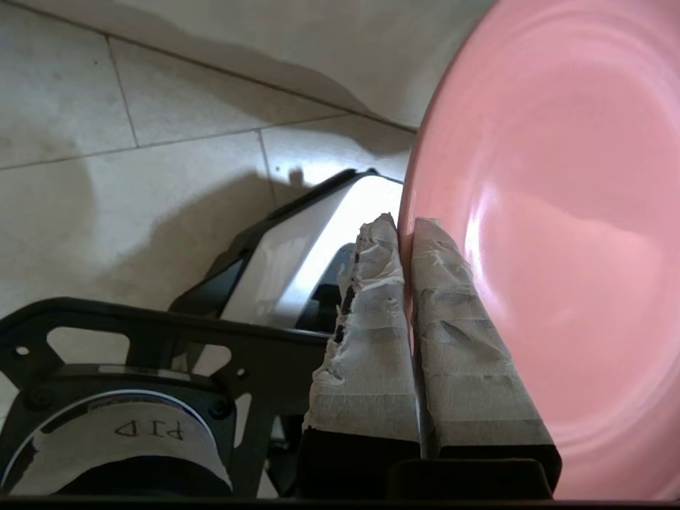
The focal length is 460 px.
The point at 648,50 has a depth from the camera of 171 millimetres.
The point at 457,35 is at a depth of 405 millimetres.
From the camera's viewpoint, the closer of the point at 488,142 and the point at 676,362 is the point at 488,142.
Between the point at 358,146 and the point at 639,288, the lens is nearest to the point at 639,288.
